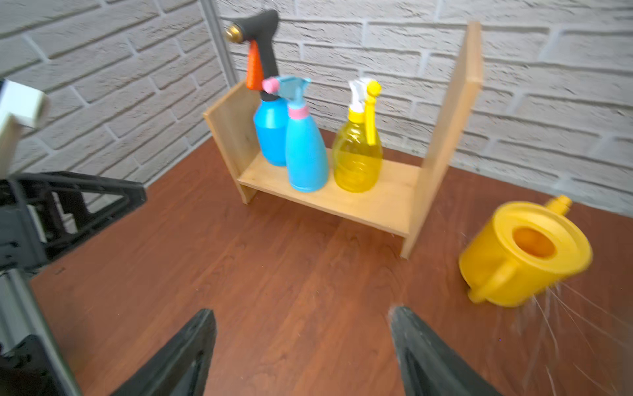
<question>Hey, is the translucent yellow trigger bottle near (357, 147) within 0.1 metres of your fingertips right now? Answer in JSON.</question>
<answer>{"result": false}</answer>
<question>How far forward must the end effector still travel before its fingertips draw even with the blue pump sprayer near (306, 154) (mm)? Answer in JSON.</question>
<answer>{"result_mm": 302}</answer>
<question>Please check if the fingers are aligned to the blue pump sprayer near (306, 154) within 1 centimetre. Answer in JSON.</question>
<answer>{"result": false}</answer>
